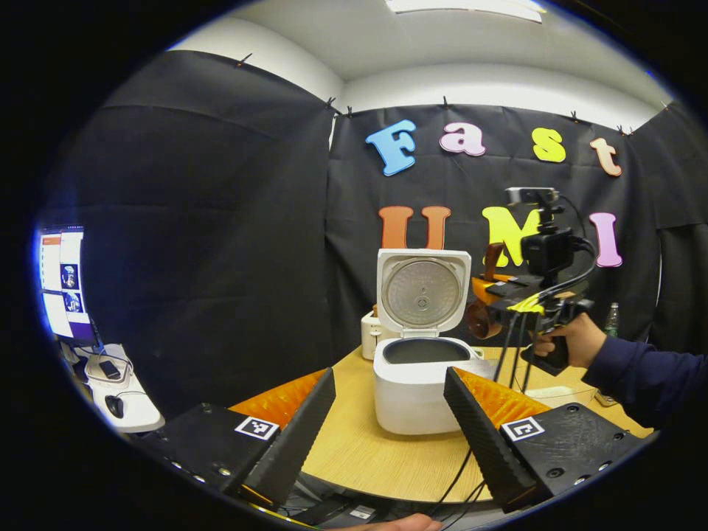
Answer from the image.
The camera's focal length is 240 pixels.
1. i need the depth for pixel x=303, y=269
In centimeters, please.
99.1 cm.
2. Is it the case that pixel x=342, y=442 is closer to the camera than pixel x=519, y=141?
Yes.
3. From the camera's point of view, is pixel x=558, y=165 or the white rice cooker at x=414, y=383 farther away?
Pixel x=558, y=165.
